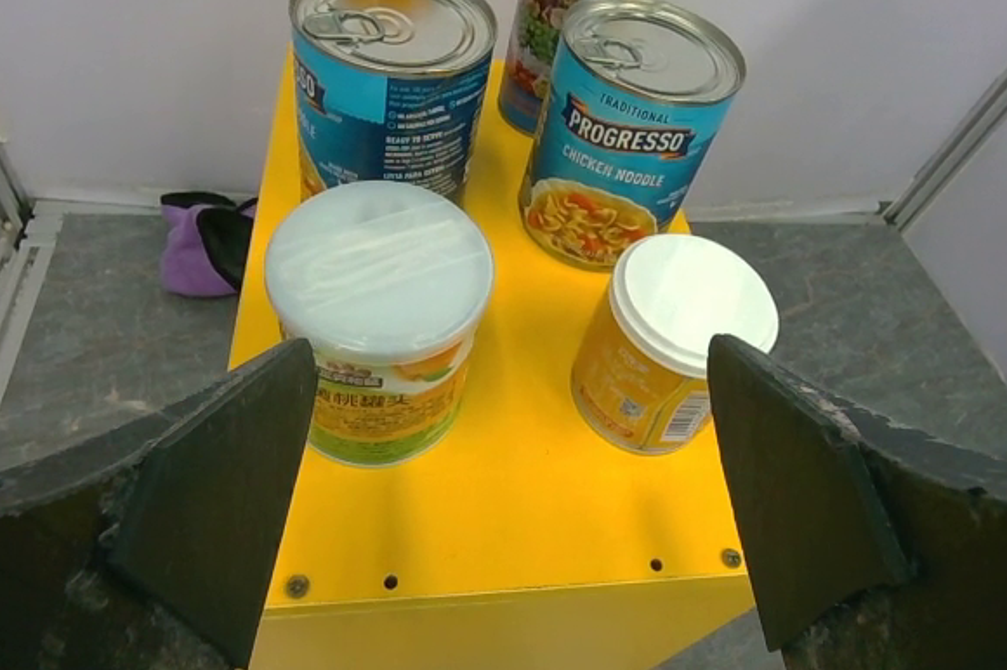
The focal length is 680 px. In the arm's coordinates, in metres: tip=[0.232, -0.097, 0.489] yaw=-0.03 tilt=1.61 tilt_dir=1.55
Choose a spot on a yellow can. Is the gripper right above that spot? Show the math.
Yellow can: at (679, 290)
Spot straight below the gripper: (443, 557)
Gap right in the picture ~ 0.077 m
Gap up in the picture ~ 0.078 m
Picture right, in the arm's axes = (cos(yaw), sin(yaw)) = (cos(-0.03), sin(-0.03)) = (1.000, -0.030)
Picture up, in the arm's axes = (-sin(yaw), cos(yaw)) = (0.030, 1.000)
Move = gap right * picture right + gap up * picture up = 0.077 * (1.000, -0.030) + 0.078 * (0.030, 1.000) = (0.079, 0.076) m
Target = tip + move = (0.232, -0.097) + (0.079, 0.076) = (0.311, -0.021) m
Length of the move = sqrt(0.079**2 + 0.076**2) = 0.110 m
Lined up (within 0.02 m)? 0.110 >= 0.02, so no
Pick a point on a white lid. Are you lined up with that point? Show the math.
White lid: at (379, 268)
Spot straight below the gripper: (443, 557)
Gap right in the picture ~ -0.035 m
Gap up in the picture ~ 0.062 m
Picture right, in the arm's axes = (cos(yaw), sin(yaw)) = (cos(-0.03), sin(-0.03)) = (1.000, -0.030)
Picture up, in the arm's axes = (-sin(yaw), cos(yaw)) = (0.030, 1.000)
Move = gap right * picture right + gap up * picture up = -0.035 * (1.000, -0.030) + 0.062 * (0.030, 1.000) = (-0.033, 0.063) m
Target = tip + move = (0.232, -0.097) + (-0.033, 0.063) = (0.199, -0.034) m
Length of the move = sqrt((-0.033)**2 + 0.063**2) = 0.071 m
Lined up (within 0.02 m)? 0.071 >= 0.02, so no
